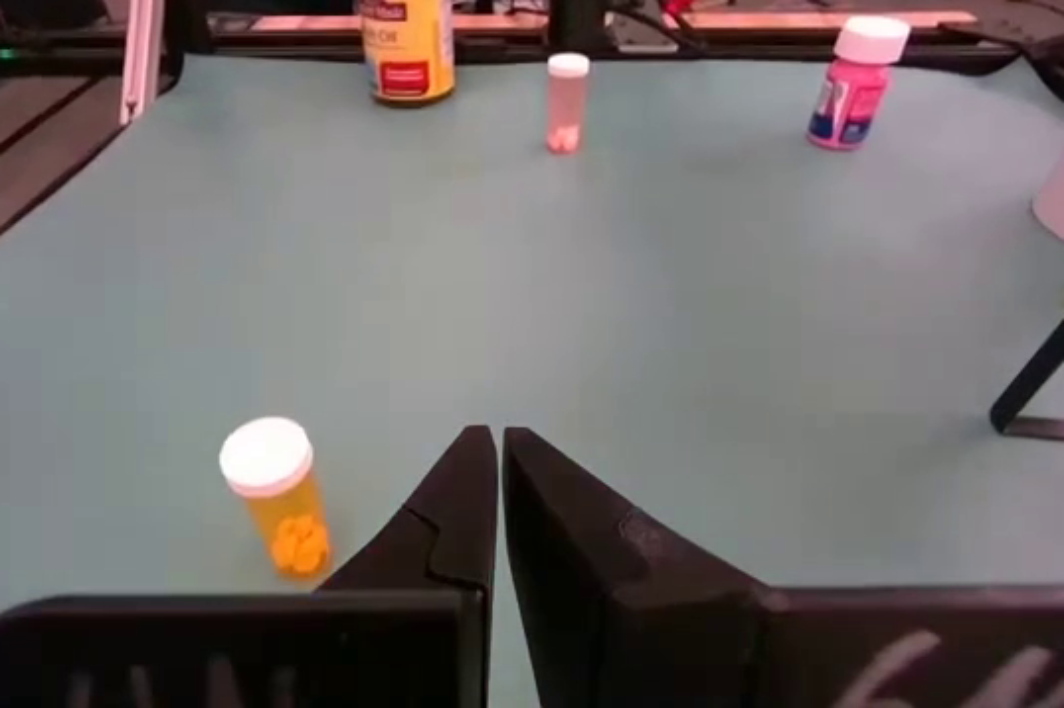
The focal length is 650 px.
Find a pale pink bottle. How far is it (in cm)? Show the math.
Pixel: (566, 103)
Endpoints: (568, 54), (568, 153)
Size in the image = 153 - 54 = 99 px
Actual size ≈ 6.5 cm
Distance from the camera = focal length * actual size / size in the image = 650 * 6.5 / 99 = 42.7 cm
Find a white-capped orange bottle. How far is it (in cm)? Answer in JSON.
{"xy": [275, 497], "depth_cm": 19.5}
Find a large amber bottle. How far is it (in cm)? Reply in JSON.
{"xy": [406, 48], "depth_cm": 50.8}
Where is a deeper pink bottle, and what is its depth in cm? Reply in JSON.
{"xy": [859, 80], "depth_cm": 42.8}
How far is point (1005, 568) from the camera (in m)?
0.219
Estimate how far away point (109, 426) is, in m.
0.286
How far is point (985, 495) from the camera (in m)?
0.240
